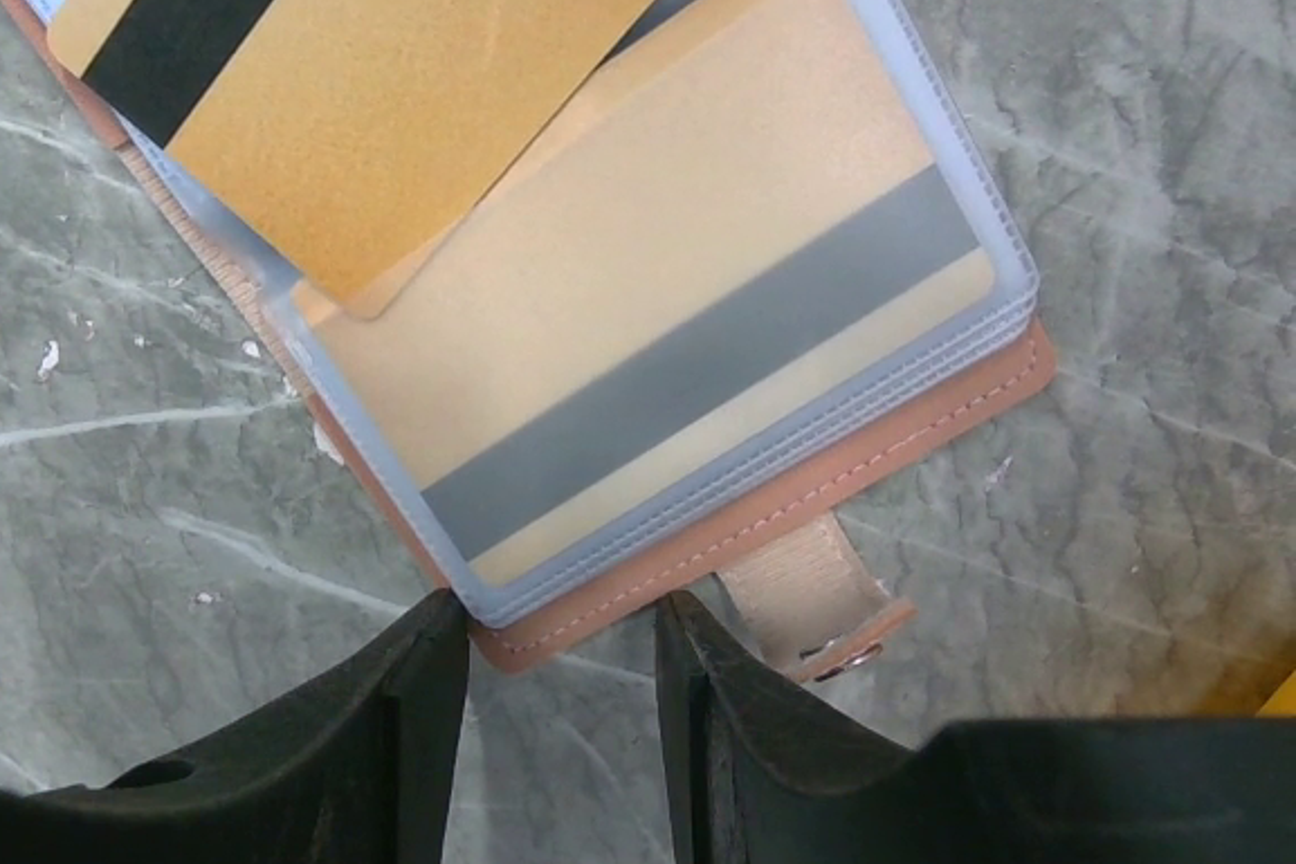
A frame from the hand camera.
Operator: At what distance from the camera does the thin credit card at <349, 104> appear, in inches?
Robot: Approximately 4.4 in.
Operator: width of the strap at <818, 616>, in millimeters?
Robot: Approximately 22 mm.
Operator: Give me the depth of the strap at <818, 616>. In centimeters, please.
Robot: Approximately 15.3 cm.
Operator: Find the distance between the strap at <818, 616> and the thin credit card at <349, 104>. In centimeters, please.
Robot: Approximately 10.8 cm.
